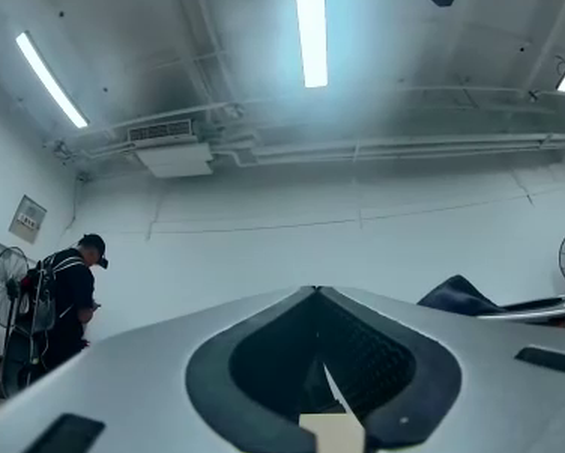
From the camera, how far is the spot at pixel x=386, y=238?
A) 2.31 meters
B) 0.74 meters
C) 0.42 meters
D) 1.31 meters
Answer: A
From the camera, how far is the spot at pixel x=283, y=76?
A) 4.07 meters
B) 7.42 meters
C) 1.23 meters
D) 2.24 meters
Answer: D
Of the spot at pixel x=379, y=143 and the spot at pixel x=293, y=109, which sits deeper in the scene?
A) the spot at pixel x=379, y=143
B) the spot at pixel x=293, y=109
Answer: B
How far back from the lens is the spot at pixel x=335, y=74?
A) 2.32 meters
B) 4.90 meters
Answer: A
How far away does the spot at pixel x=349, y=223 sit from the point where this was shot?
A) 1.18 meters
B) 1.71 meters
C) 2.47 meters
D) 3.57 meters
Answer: C
